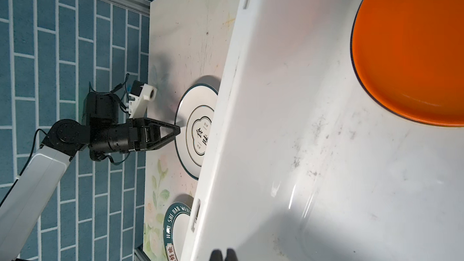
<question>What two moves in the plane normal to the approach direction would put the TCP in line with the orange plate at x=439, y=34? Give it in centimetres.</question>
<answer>18.4 centimetres to the right and 7.6 centimetres up to line up with the orange plate at x=439, y=34.</answer>
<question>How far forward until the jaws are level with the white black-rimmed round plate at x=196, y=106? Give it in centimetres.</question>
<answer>That'd be 38.5 centimetres.</answer>
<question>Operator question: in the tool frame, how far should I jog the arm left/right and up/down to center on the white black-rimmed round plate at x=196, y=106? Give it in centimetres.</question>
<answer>Aligning the claw with the white black-rimmed round plate at x=196, y=106 in the gripper's frame takes 4.5 centimetres to the left and 7.3 centimetres down.</answer>
